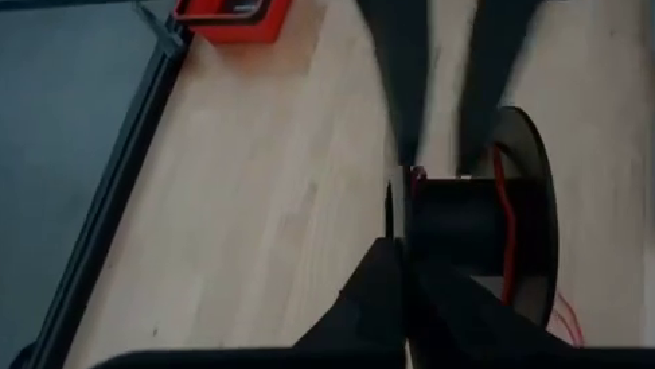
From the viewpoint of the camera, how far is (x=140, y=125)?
49.1 cm

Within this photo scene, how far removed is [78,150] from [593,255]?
6.060 ft

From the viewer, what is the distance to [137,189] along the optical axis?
0.48 meters

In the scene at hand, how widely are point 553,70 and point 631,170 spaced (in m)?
0.11

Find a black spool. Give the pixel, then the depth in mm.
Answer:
[480, 214], 132 mm

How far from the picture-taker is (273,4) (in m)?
0.46

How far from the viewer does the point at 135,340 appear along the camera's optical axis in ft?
1.34

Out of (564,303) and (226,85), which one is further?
(226,85)

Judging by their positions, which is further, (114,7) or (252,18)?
(114,7)

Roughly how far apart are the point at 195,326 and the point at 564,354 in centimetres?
39.6

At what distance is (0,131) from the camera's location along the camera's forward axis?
196.6cm

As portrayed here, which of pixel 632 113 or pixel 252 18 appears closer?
pixel 632 113

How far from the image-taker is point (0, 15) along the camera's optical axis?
7.630ft

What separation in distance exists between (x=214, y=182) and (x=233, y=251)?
0.08m

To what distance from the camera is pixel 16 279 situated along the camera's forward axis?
1.61 metres

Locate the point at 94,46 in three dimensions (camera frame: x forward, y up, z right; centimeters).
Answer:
(195.4, 59.2, -99.2)

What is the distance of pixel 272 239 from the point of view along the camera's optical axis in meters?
0.40

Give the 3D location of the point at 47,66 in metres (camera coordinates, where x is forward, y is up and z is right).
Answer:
(2.018, 0.517, -1.223)
